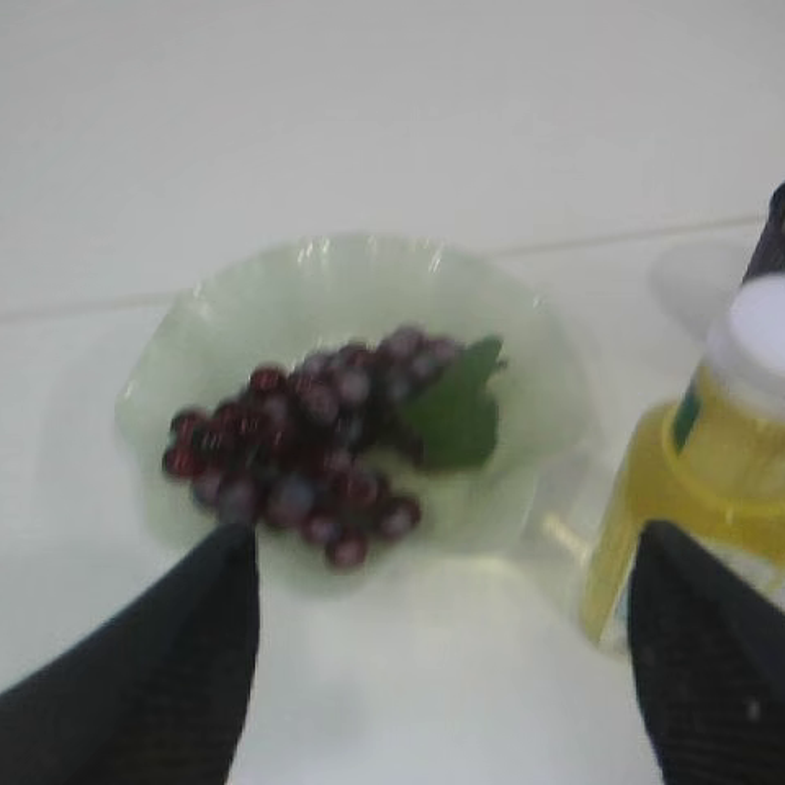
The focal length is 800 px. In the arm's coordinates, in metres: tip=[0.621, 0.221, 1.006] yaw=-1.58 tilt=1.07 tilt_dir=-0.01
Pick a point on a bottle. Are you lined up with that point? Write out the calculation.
Bottle: at (720, 462)
Spot straight below the gripper: below the image
Gap right in the image ≈ 0.084 m
Gap up in the image ≈ 0.082 m
Image right, in the arm's axes = (cos(yaw), sin(yaw)) = (cos(-1.58), sin(-1.58)) = (-0.009, -1.000)
Image up, in the arm's axes = (-sin(yaw), cos(yaw)) = (1.000, -0.009)
Move = gap right × image right + gap up × image up = 0.084 × (-0.009, -1.000) + 0.082 × (1.000, -0.009) = (0.081, -0.085) m
New position = tip + move = (0.621, 0.221) + (0.081, -0.085) = (0.702, 0.136) m
Length of the move = √(0.081² + (-0.085)²) = 0.117 m
Lined up (within 0.02 m)? 0.117 ≥ 0.02, so no
